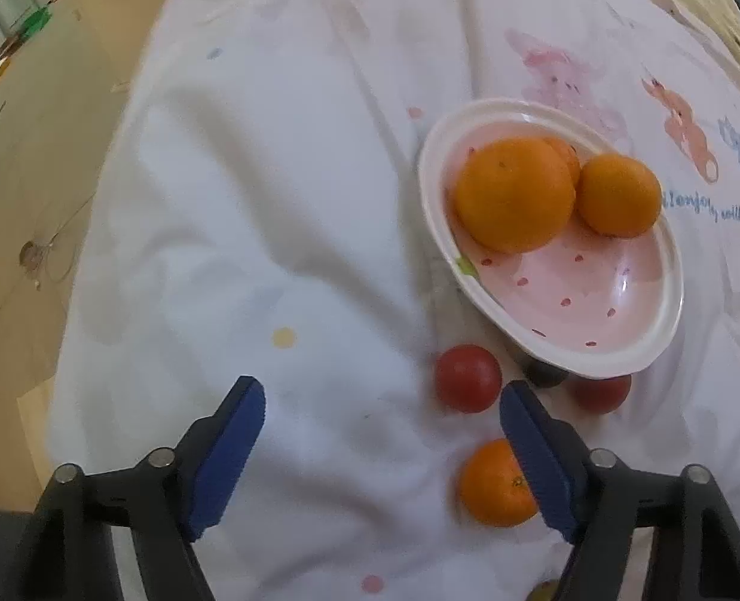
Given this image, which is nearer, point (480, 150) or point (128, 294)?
point (128, 294)

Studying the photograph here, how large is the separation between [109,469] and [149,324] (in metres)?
0.081

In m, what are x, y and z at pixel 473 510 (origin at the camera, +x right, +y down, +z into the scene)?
(0.046, 0.097, 0.145)

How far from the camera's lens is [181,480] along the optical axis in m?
0.067

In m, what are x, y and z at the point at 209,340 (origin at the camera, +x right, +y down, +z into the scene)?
(-0.070, 0.018, 0.150)

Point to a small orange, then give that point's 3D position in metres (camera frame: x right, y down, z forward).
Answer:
[492,486], at (0.053, 0.082, 0.141)

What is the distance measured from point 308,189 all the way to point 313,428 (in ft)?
0.374

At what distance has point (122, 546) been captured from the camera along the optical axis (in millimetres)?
120

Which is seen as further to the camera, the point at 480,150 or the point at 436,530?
the point at 480,150

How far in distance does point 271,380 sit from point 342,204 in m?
0.092

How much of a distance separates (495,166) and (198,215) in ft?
0.491

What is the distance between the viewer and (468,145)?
21.6cm

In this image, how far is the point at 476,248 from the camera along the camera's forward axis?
0.196 m

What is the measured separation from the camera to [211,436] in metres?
0.082

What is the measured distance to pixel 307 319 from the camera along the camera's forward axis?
6.58 inches

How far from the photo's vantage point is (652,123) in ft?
0.820

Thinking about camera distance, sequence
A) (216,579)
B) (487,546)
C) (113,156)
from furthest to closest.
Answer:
(113,156)
(487,546)
(216,579)

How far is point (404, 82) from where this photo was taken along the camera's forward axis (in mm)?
221

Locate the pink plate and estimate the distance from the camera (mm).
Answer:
(588,309), 197 mm
